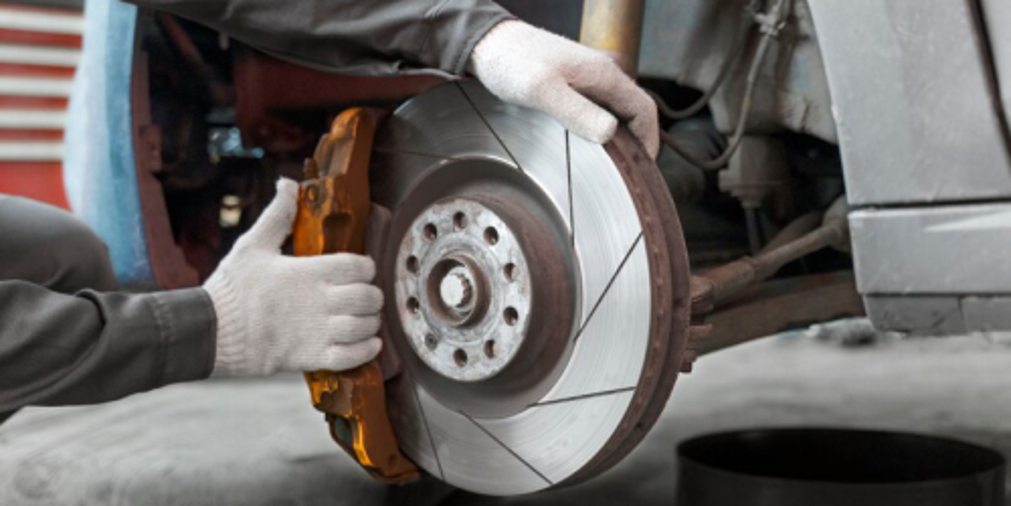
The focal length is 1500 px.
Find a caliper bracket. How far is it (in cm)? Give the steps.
Position in the image: (346, 233)
Opposite edges: (334, 120), (375, 476)
Span in the image = √((375 − 334)² + (476 − 120)²) = 358 px
Physical span ≈ 31.6 cm
Depth = focal length × physical span / span in the image = 1500 × 31.6 / 358 = 132.4 cm
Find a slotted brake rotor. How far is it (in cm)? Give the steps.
Position in the image: (524, 294)
Opposite edges: (476, 83), (557, 484)
Span in the image = √((557 − 476)² + (484 − 83)²) = 409 px
Physical span ≈ 34.7 cm
Depth = focal length × physical span / span in the image = 1500 × 34.7 / 409 = 127.3 cm
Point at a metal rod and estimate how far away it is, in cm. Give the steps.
Position in the image: (775, 260)
Opposite edges: (710, 292), (848, 225)
Span in the image = √((848 − 710)² + (292 − 225)²) = 153 px
Physical span ≈ 14.4 cm
Depth = focal length × physical span / span in the image = 1500 × 14.4 / 153 = 141.2 cm
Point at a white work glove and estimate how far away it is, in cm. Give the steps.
Position in the image: (292, 302)
Opposite edges: (223, 260), (377, 353)
Span in the image = √((377 − 223)² + (353 − 260)²) = 180 px
Physical span ≈ 15.4 cm
Depth = focal length × physical span / span in the image = 1500 × 15.4 / 180 = 128.3 cm
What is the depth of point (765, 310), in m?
1.569
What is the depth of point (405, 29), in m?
1.261
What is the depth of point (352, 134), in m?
1.338
